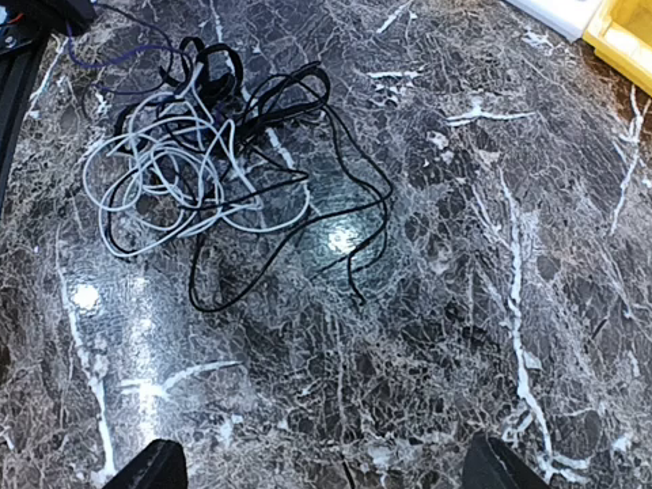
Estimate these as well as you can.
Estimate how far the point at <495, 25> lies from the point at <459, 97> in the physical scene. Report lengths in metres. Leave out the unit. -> 0.106
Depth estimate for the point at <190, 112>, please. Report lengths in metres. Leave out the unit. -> 0.323
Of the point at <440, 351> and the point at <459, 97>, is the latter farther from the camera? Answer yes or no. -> yes
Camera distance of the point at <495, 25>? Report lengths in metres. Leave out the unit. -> 0.360
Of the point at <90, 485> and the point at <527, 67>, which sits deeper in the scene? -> point at <527, 67>
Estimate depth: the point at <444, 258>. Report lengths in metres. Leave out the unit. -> 0.264
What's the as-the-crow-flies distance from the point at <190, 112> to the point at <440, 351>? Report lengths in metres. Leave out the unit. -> 0.237
